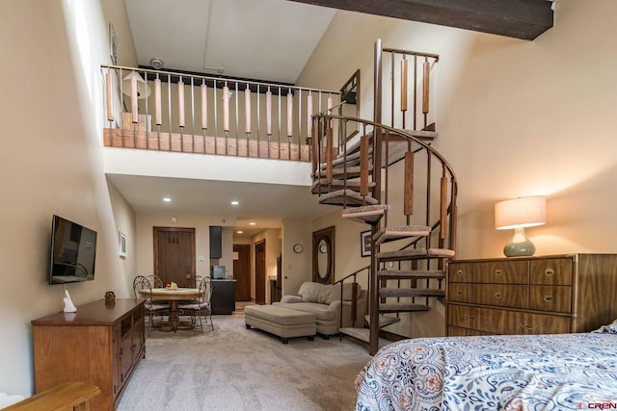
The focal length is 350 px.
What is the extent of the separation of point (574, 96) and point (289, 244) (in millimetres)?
6441

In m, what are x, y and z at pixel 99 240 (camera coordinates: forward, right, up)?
(4.14, -2.47, -0.41)

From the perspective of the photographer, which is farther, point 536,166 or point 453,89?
point 453,89

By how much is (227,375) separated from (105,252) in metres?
2.33

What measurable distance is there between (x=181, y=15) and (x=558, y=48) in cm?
614

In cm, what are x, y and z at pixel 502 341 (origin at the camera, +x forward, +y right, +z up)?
(158, 87, -61)

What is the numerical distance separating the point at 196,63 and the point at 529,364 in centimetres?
854

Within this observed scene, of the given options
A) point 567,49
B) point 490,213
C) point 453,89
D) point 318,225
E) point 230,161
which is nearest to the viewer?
point 567,49

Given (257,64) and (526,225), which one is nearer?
(526,225)

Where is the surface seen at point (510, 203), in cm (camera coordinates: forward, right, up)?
(273, 158, 2)

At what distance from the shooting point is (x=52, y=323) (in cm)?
232

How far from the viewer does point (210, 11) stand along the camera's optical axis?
630 centimetres

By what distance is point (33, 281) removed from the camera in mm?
2363

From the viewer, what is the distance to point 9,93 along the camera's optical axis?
82.7 inches

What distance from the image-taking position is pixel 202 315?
7.36 metres

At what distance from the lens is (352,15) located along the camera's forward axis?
636 cm

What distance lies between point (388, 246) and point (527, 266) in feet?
9.24

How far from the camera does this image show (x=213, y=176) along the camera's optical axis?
4.63m

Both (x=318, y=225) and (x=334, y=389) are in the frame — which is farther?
(x=318, y=225)

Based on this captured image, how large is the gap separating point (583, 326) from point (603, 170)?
1.06 metres

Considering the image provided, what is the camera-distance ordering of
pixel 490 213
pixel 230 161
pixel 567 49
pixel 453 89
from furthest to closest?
pixel 230 161
pixel 453 89
pixel 490 213
pixel 567 49

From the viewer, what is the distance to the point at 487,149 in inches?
135

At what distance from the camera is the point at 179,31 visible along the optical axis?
6.94 meters
